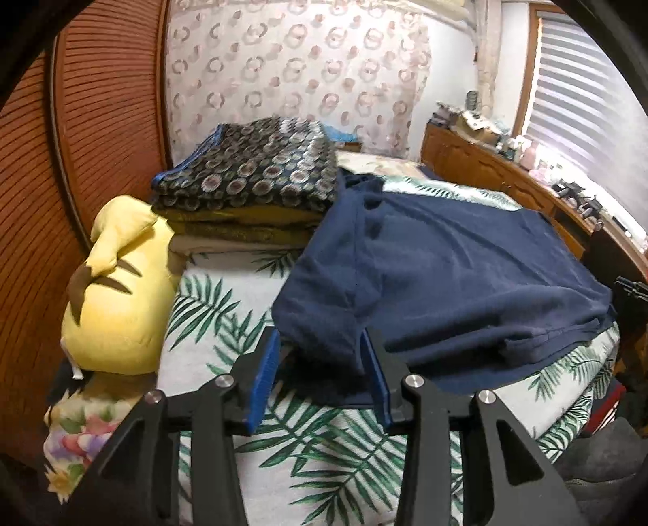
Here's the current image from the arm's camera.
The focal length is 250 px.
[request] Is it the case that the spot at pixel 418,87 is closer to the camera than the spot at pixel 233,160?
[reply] no
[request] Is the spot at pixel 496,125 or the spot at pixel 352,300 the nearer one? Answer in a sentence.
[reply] In this photo, of the spot at pixel 496,125 and the spot at pixel 352,300, the one closer to the camera is the spot at pixel 352,300.
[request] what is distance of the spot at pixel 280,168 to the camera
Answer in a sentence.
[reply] The spot at pixel 280,168 is at a depth of 8.1 inches.
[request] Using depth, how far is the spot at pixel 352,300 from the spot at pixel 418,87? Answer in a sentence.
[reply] The spot at pixel 352,300 and the spot at pixel 418,87 are 94.5 inches apart.
